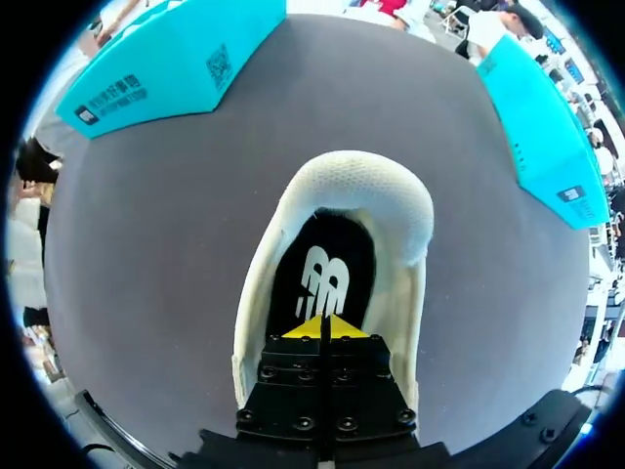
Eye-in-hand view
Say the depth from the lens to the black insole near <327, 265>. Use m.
Roughly 0.122 meters.
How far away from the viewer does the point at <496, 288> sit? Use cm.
17.1 centimeters, roughly.
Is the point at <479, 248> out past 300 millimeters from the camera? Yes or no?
no
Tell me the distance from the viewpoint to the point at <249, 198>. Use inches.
Close to 6.4 inches.
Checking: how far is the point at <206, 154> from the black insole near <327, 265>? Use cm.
It comes to 15.8 centimeters.
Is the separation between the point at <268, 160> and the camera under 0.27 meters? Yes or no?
yes
